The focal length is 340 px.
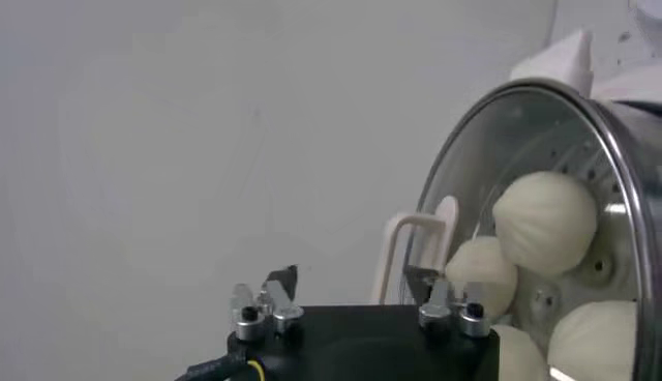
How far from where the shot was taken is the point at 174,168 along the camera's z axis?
55.2 cm

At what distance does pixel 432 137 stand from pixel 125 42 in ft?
1.716

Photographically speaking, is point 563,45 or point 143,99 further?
point 143,99

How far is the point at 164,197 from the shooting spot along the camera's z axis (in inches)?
21.74

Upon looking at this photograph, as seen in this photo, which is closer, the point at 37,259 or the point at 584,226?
the point at 584,226

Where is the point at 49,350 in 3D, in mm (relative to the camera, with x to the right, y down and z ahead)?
(-467, 256, 552)

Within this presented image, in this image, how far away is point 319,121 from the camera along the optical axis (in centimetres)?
55.5

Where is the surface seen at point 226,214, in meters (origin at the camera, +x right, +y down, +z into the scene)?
(-0.177, 0.034, 0.555)

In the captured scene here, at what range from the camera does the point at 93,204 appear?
549 mm

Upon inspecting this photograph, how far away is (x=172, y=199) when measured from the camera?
0.553m

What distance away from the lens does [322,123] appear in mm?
555

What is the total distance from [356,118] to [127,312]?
1.619ft

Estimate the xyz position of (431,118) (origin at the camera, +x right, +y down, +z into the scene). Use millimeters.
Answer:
(161, -124, 561)

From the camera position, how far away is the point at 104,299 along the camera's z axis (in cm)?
55.3

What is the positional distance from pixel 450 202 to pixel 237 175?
0.350m

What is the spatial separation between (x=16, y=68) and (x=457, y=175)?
688 mm

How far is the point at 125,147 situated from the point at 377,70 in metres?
0.429

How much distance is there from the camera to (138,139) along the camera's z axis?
0.549 meters

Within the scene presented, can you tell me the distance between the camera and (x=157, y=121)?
1.804ft

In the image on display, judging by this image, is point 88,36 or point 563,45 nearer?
point 563,45

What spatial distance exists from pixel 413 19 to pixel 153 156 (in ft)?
1.576
